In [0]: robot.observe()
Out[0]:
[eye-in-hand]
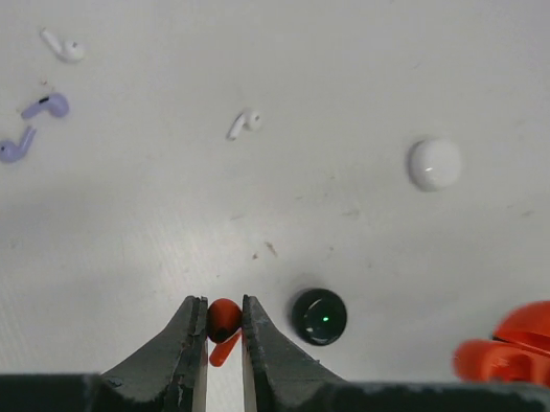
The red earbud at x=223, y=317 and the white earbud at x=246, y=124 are 246 millimetres apart.
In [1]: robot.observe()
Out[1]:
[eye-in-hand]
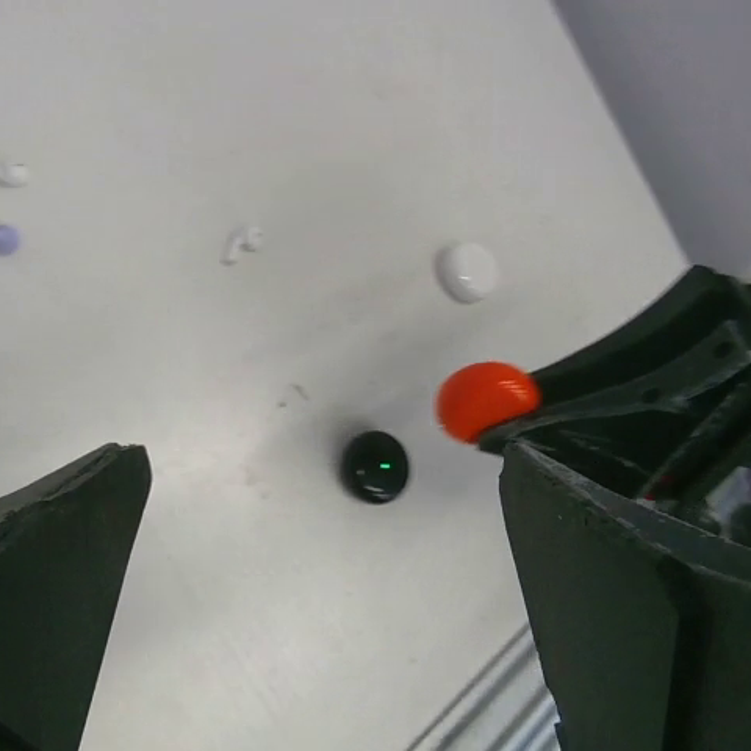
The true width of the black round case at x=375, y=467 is 47 millimetres.
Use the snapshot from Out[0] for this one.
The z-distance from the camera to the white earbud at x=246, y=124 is 342 millimetres.
